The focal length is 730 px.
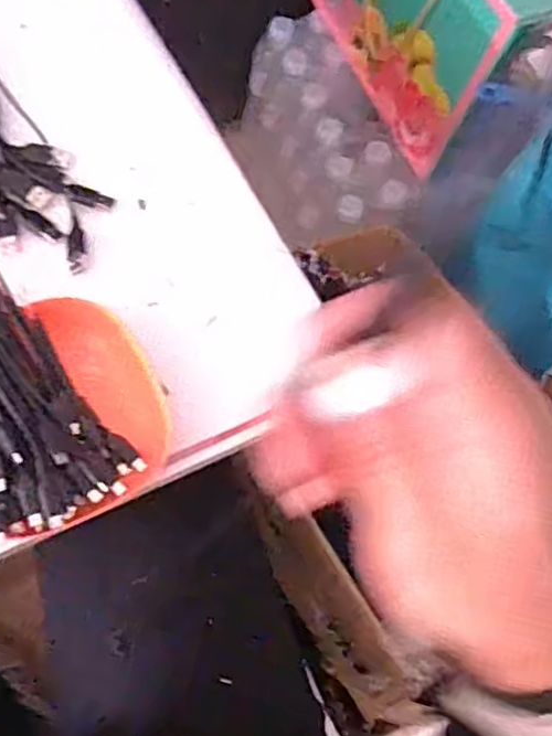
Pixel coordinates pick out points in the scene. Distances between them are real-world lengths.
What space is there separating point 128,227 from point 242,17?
0.559 metres

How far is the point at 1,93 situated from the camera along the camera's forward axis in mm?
543

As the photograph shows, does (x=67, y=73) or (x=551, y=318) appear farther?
(x=551, y=318)

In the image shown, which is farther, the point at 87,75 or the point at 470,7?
the point at 470,7

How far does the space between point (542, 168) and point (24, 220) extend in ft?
1.350

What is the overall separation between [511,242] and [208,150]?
304 mm

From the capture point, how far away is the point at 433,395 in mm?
198

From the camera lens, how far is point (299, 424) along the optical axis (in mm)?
205

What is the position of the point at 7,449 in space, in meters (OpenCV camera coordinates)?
(-0.153, 0.046, 0.398)

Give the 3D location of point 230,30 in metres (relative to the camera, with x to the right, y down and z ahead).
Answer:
(-0.062, -0.427, 0.954)

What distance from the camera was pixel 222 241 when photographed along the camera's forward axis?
52.4 centimetres

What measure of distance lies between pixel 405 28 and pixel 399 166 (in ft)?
0.508

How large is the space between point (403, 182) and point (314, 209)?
0.145m

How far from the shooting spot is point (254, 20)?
96.1cm

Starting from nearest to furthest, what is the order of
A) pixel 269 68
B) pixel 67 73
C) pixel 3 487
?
pixel 3 487
pixel 67 73
pixel 269 68

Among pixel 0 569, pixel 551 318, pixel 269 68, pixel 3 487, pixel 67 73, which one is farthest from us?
pixel 269 68

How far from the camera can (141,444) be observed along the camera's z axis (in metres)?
0.450

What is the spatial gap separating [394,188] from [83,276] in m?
0.553

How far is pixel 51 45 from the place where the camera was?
1.891ft

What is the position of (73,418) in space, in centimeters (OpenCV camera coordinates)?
(-12.5, 3.1, 43.6)

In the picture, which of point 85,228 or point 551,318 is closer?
point 85,228

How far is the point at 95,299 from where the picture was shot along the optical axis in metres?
0.474

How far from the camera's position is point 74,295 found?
46.8cm
